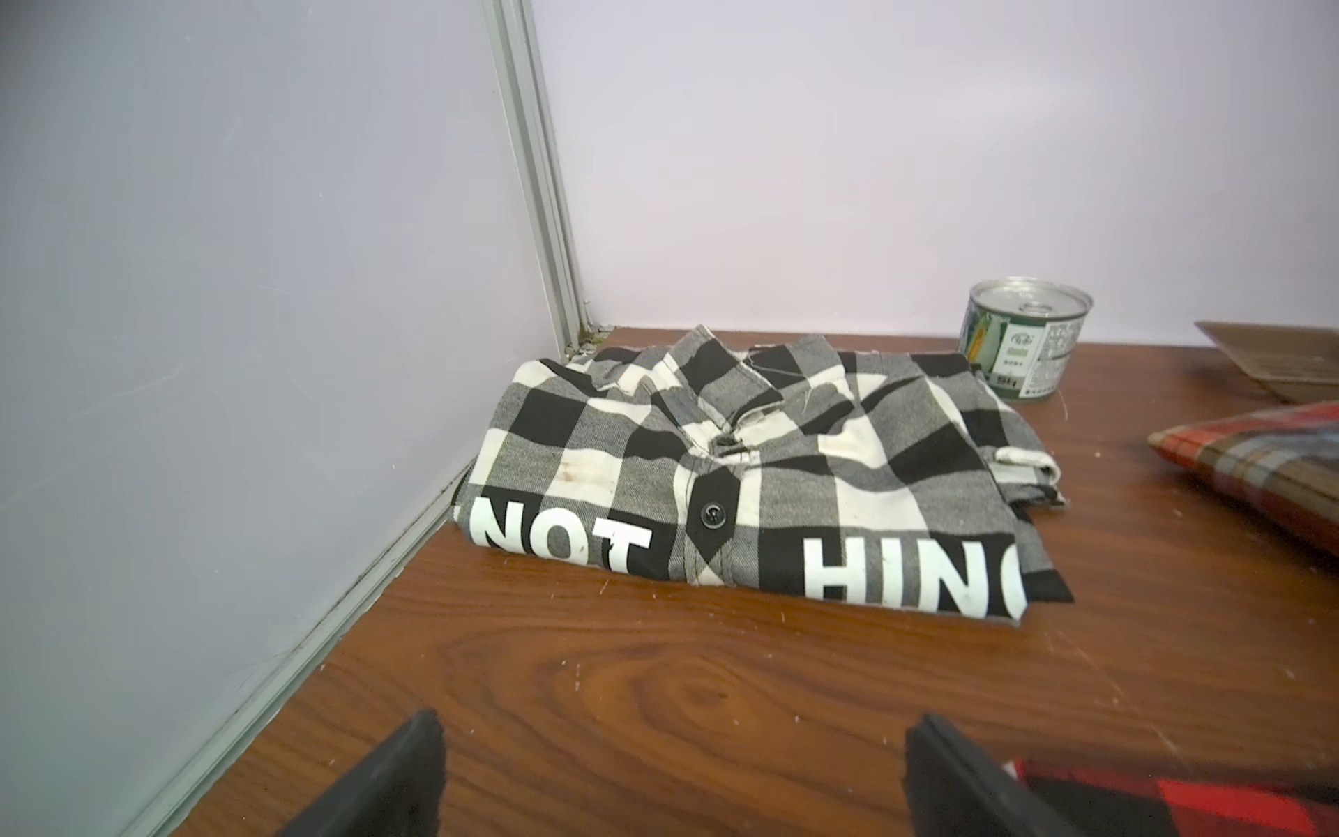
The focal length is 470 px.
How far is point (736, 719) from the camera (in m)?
0.19
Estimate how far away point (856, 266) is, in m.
0.50
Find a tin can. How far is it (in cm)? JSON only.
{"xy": [1025, 315], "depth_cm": 31.7}
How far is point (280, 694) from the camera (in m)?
0.28
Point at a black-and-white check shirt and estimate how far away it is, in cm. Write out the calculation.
Position in the image: (802, 469)
Endpoints: (490, 427), (1059, 496)
Size in pixels = √((1059 − 490)² + (496 − 427)²) = 573 px
Real size ≈ 32.6 cm
Distance = focal length × real size / size in pixels = 470 × 32.6 / 573 = 26.7 cm
